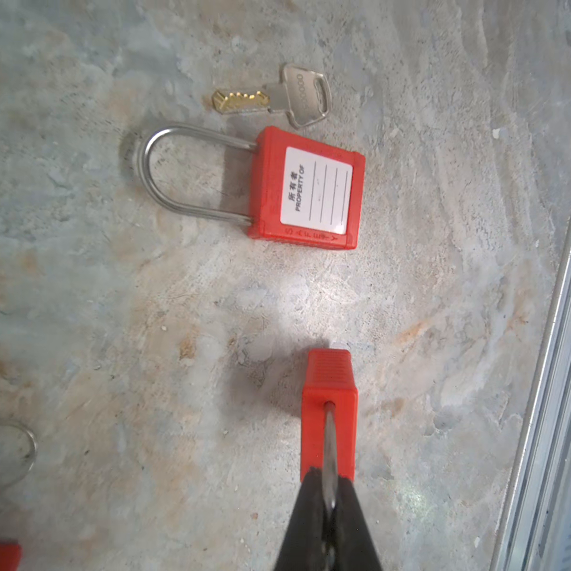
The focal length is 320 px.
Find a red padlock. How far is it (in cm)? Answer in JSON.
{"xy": [305, 177], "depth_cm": 12.7}
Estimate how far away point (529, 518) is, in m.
0.28
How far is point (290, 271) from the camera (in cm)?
15.1
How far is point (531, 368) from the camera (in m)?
0.25
